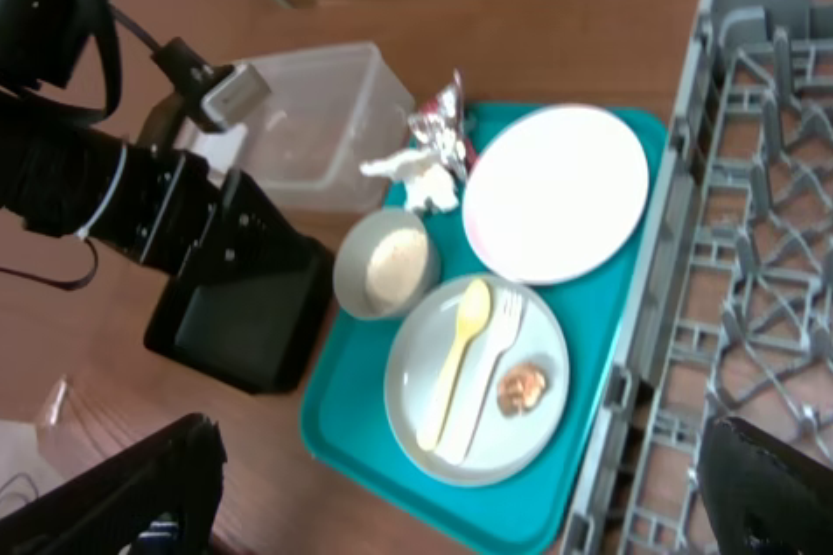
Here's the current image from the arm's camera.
I need to line up with the small brown food scrap @ (x=522, y=387). How far sideways? [centimetres] Just the number. Count right as positive.
5.0

Give me the range from the camera to the small brown food scrap @ (x=522, y=387). [centimetres] Just the number.
48.3

